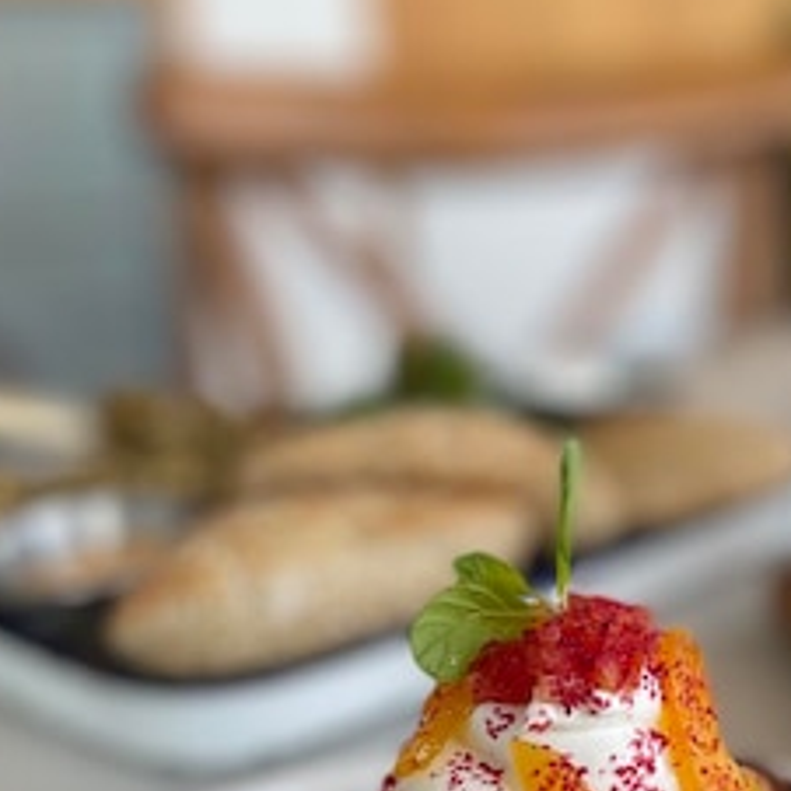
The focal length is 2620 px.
**how long the mint leaf sprig located at (495, 596) in real life
Answer in inches. Format: JSON**
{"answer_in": 1.7}

**Range to the mint leaf sprig located at (495, 596), in inches? Format: JSON**
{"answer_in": 16.6}

